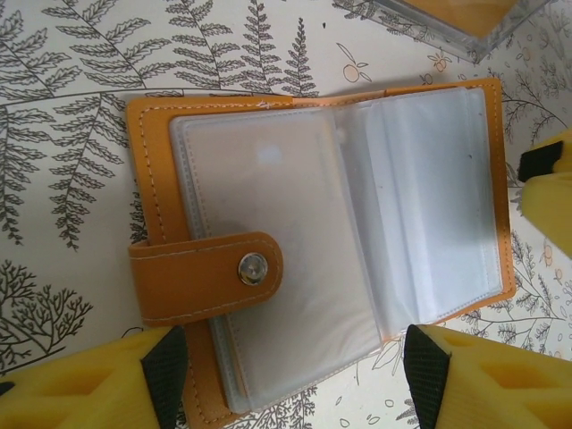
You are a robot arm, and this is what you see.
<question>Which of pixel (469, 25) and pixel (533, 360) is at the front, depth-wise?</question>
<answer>Pixel (533, 360).</answer>
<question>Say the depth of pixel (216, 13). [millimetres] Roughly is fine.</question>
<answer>121 mm.</answer>
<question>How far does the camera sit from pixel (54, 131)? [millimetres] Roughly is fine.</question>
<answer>95 mm.</answer>
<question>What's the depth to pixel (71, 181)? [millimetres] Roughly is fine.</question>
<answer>96 mm.</answer>
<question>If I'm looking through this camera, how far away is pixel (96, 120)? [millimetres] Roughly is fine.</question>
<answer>100 mm.</answer>
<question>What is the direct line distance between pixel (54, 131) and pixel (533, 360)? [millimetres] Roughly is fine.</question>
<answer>128 mm.</answer>
